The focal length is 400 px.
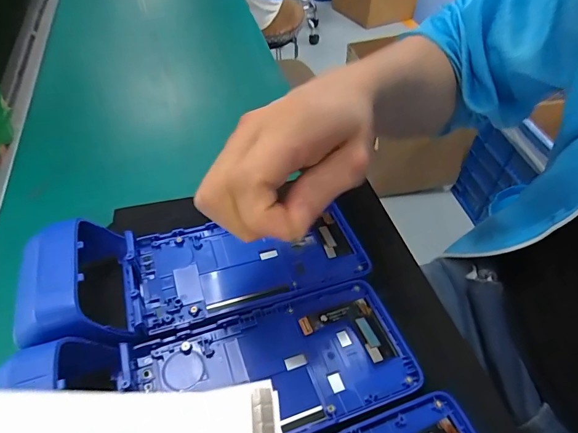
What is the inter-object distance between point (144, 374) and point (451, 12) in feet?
1.230

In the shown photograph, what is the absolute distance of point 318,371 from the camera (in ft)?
0.802

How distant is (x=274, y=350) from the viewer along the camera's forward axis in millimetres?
251

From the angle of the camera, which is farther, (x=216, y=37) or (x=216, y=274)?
(x=216, y=37)

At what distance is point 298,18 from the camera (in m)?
1.271

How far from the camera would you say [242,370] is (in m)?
0.243

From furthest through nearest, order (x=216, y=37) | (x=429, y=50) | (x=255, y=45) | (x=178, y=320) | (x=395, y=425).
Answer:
(x=255, y=45)
(x=216, y=37)
(x=429, y=50)
(x=178, y=320)
(x=395, y=425)

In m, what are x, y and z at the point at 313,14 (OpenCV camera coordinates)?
(0.138, -1.169, 2.282)

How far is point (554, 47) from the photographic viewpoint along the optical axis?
11.02 inches

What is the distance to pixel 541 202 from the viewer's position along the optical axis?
342mm

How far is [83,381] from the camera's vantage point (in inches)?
9.23

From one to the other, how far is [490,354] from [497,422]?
0.101 meters

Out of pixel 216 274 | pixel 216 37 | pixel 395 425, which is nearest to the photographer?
pixel 395 425

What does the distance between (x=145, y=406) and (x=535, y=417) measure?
32.3 cm

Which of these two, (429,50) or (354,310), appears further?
(429,50)

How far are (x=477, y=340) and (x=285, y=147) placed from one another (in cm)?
31.0

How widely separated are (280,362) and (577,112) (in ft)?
0.924

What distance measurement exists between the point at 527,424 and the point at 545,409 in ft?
0.067

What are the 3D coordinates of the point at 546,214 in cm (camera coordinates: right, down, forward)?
(21.4, -0.1, 33.0)

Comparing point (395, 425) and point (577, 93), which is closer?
point (395, 425)

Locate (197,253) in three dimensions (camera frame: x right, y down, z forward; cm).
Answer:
(-6.9, 2.8, 29.7)

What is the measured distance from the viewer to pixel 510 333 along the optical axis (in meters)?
0.368

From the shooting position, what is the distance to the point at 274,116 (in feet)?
0.637
